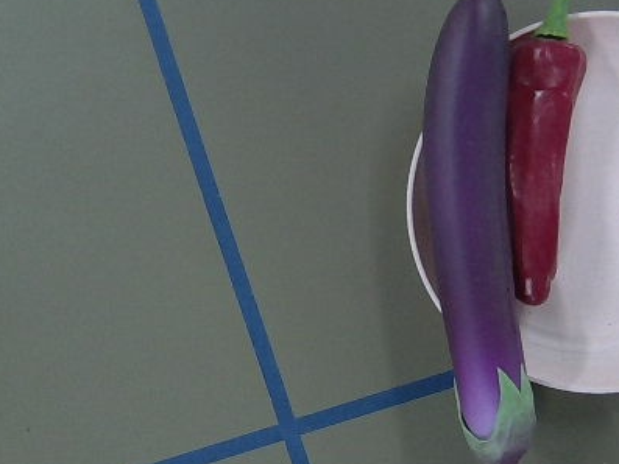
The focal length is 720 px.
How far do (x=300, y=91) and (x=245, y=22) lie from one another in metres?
0.051

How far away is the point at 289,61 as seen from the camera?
0.426 m

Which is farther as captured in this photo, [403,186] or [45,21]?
[45,21]

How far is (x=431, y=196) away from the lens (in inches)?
14.14

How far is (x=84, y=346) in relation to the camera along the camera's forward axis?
43.6 centimetres

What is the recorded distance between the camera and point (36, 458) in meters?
0.438

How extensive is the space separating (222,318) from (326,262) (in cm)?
7.0

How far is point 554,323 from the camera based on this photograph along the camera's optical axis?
0.397m

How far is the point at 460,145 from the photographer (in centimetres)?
34.8

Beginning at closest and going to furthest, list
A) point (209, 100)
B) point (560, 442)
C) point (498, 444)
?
point (498, 444) → point (560, 442) → point (209, 100)

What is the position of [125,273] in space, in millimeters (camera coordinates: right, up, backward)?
(-109, -25, -434)

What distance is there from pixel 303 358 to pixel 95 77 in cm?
20.7

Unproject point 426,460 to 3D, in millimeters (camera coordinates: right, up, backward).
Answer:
(68, -132, -409)

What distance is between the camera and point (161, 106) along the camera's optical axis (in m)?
0.435

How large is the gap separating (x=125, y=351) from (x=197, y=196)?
0.102m

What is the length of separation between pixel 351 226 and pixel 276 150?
0.204ft

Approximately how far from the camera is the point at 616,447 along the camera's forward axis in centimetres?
39.6

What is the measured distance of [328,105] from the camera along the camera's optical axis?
1.387ft

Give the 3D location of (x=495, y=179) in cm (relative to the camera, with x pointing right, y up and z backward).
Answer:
(9.1, 2.6, -35.2)

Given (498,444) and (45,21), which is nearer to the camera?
(498,444)

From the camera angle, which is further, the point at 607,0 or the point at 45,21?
the point at 45,21

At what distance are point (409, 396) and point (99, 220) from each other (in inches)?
8.29

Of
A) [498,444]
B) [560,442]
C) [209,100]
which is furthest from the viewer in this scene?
[209,100]
